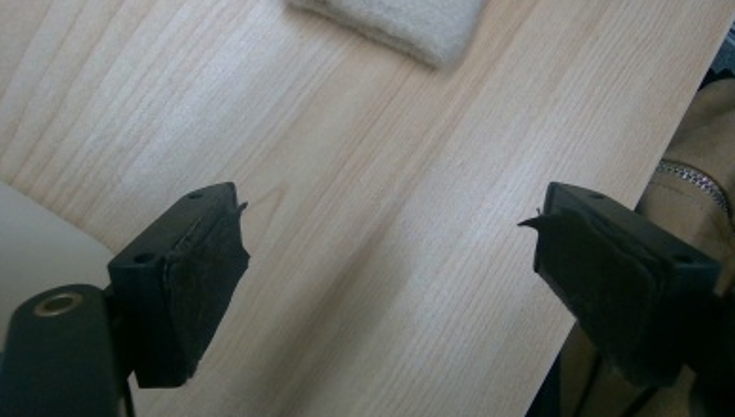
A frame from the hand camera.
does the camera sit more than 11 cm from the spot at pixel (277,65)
yes

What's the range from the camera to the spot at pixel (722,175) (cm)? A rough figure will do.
Looks like 20 cm.

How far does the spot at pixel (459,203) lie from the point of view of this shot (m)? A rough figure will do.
Roughly 0.16 m.

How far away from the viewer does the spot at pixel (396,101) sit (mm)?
It's roughly 167 mm from the lens.

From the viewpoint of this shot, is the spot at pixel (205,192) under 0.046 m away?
no

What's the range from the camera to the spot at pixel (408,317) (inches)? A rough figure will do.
The spot at pixel (408,317) sits about 6 in away.

